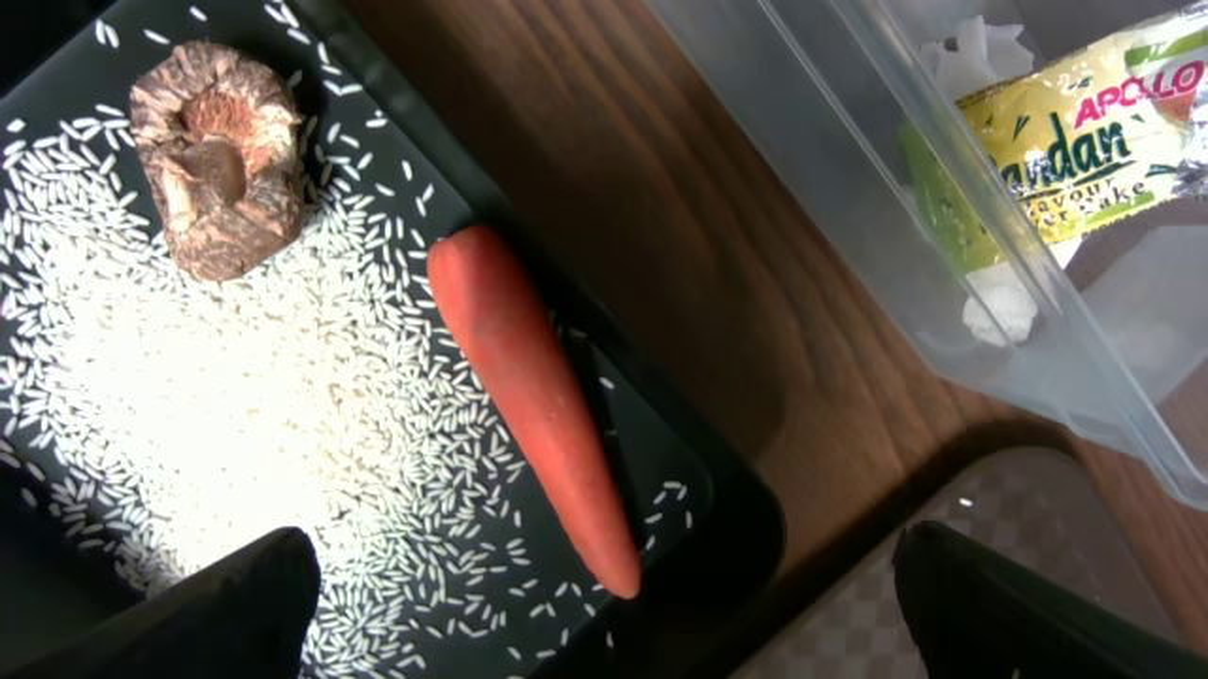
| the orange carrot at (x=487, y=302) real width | 2.4 centimetres. |
